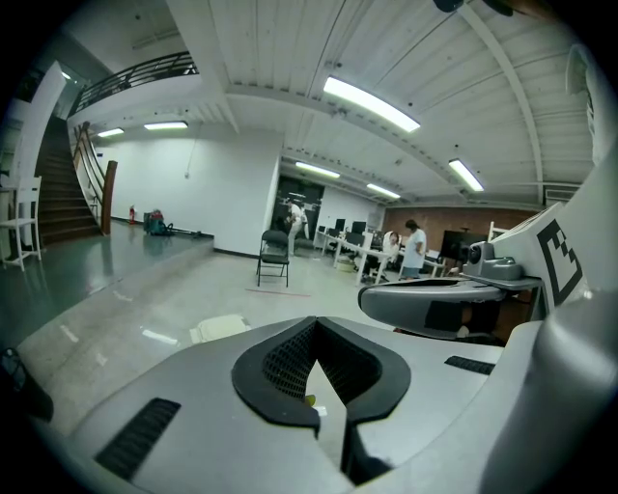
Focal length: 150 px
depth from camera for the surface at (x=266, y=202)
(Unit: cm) 301.5 cm
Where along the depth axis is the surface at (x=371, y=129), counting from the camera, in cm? 185.1 cm
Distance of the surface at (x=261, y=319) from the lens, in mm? 1282 mm
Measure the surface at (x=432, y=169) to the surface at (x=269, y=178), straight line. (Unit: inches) 132.3 in
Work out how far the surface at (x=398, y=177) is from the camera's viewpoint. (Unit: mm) 3488 mm
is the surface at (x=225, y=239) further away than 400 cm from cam no
